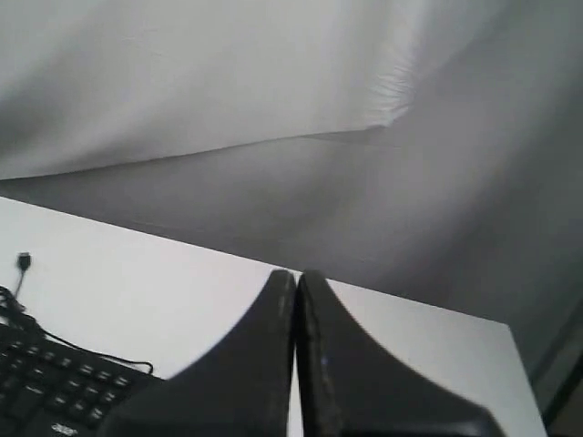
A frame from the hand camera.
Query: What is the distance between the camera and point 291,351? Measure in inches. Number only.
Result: 3.7
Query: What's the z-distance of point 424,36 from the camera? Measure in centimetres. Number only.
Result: 68.1
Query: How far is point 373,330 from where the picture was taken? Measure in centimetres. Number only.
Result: 60.8
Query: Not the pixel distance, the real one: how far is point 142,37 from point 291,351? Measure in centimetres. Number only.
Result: 77.7
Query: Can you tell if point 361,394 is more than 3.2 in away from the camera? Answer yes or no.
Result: no
